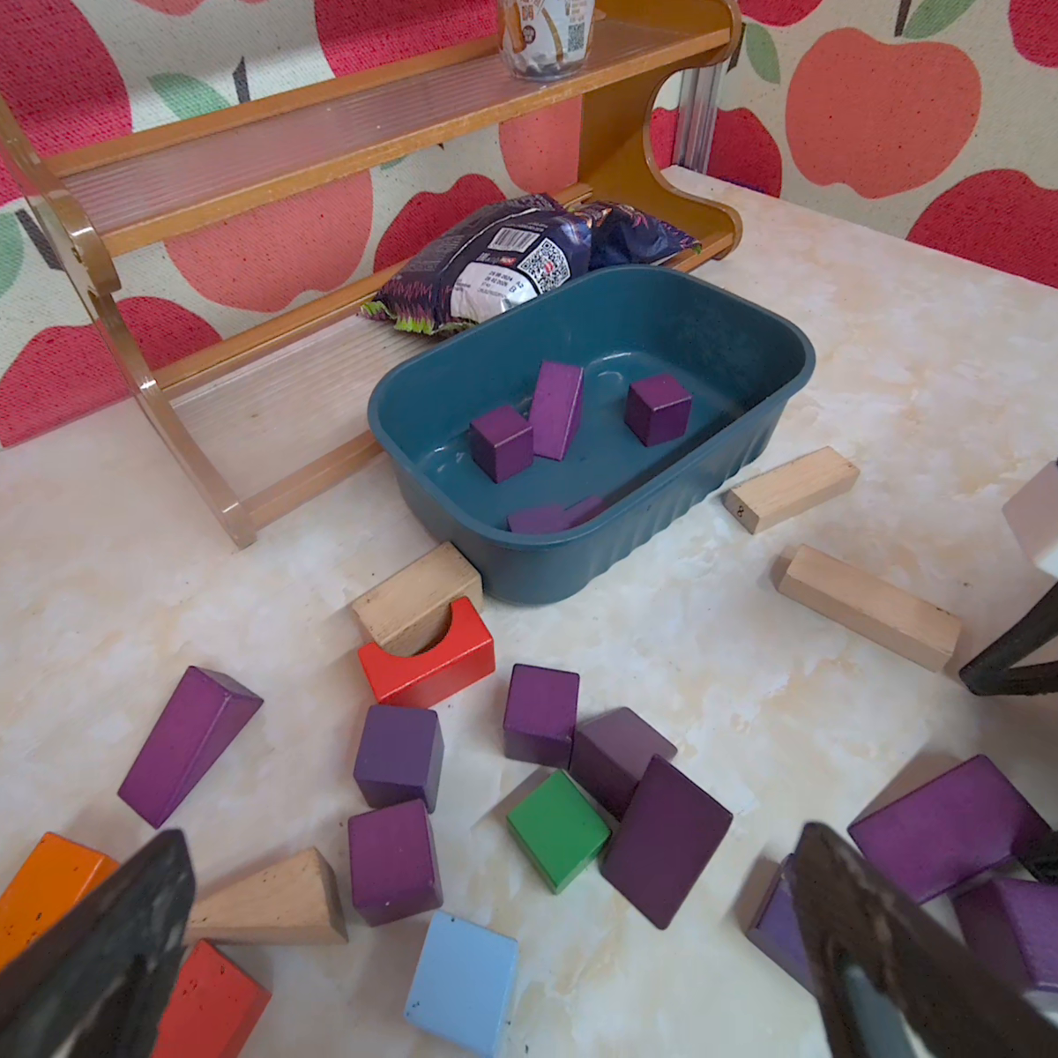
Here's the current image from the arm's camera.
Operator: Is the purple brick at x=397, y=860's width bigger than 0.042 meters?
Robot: No
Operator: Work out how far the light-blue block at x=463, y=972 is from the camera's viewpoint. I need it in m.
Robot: Close to 0.190 meters.
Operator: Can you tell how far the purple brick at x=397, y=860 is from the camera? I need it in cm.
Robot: 21.3 centimeters from the camera.
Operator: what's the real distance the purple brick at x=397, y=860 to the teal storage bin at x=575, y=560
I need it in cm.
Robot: Somewhere around 13.6 centimeters.
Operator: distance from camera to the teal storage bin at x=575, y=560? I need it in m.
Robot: It's 0.275 meters away.
